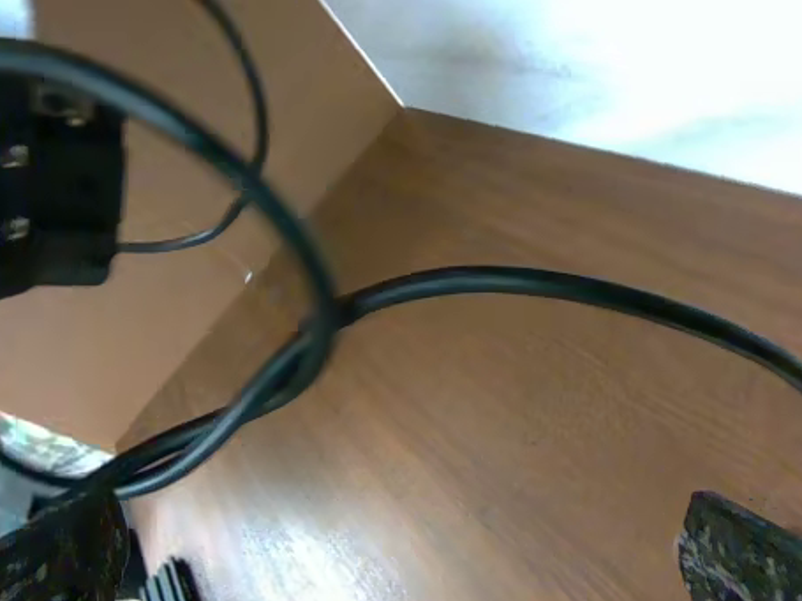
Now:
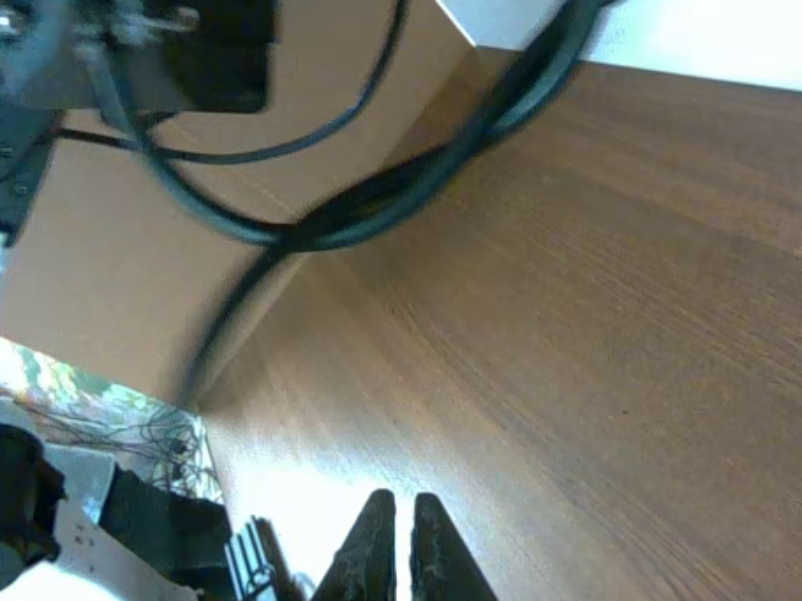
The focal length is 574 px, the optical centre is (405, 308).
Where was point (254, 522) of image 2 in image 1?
[173, 563]
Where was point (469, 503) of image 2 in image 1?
[391, 532]
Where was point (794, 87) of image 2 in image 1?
[672, 164]
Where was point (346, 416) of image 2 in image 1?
[272, 454]
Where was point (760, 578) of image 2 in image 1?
[646, 587]
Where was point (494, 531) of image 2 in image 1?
[414, 559]
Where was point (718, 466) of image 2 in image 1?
[612, 489]
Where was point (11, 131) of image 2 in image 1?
moved
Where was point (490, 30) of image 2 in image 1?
[419, 94]
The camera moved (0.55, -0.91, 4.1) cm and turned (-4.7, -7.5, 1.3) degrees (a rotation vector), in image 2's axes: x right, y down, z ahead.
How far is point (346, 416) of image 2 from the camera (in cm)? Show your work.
In image 1: (272, 454)
Lens distortion: small
With the camera's turn undone = (272, 454) rotated by (4.7, 7.5, -1.3) degrees = (354, 404)
Parallax in y = 404 − 416 = -12 px
Pixels from centre = 404 − 308 = 96 px
Depth = (focal length × move down − pixels from centre × move ahead) ÷ parallax = (574 × (-0.91) − 96 × 4.1) ÷ (-12) = (-522.34 − 393.6) ÷ (-12) = -915.94 ÷ (-12) = 76.3 cm
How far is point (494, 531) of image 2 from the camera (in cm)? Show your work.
In image 1: (414, 559)
Lens distortion: small
With the camera's turn undone = (414, 559) rotated by (4.7, 7.5, -1.3) degrees = (493, 506)
Parallax in y = 506 − 531 = -25 px
Pixels from centre = 506 − 308 = 198 px
Depth = (focal length × move down − pixels from centre × move ahead) ÷ parallax = (574 × (-0.91) − 198 × 4.1) ÷ (-25) = (-522.34 − 811.8) ÷ (-25) = -1334.14 ÷ (-25) = 53.4 cm
